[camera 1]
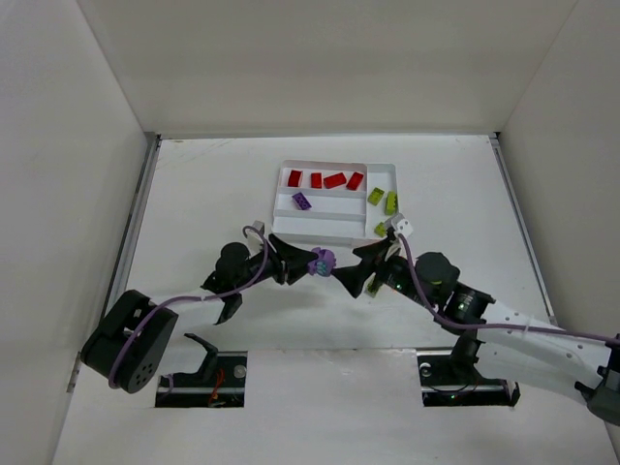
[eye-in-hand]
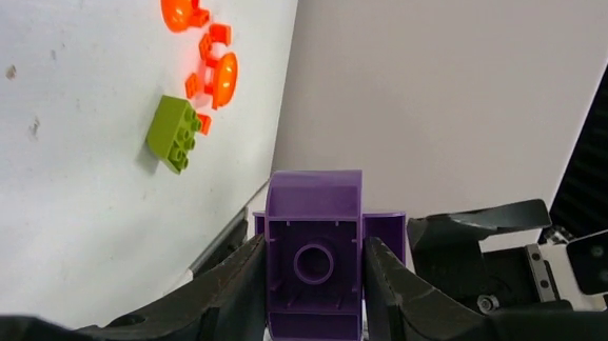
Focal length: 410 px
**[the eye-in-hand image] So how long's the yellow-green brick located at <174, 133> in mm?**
49

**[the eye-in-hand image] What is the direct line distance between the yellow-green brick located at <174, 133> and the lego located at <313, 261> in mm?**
191

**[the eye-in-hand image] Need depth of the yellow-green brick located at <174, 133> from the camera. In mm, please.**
286

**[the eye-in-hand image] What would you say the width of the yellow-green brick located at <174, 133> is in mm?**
33

